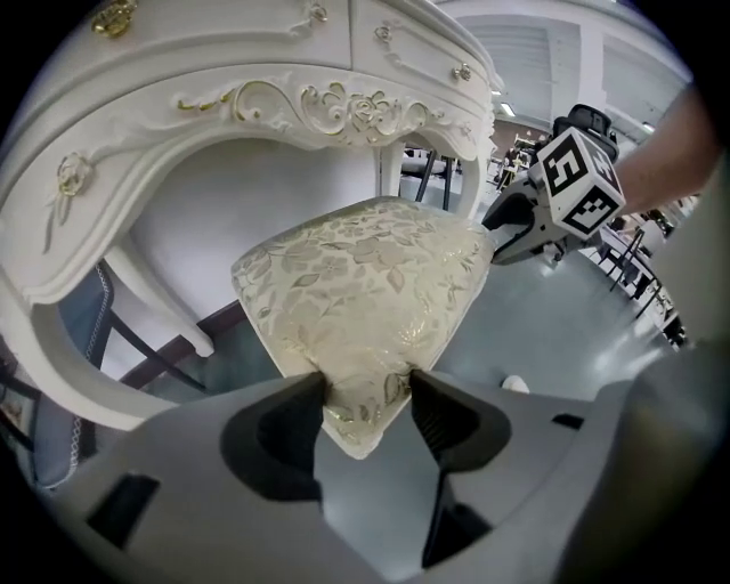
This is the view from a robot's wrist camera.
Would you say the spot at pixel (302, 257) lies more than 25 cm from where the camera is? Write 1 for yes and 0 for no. 0
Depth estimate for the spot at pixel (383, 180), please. 67.2 cm
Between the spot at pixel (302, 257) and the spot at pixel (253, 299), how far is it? 5.4 cm
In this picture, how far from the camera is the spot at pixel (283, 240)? 15.9 cm
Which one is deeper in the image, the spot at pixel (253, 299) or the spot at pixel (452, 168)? the spot at pixel (452, 168)
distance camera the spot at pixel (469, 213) 47.3 cm
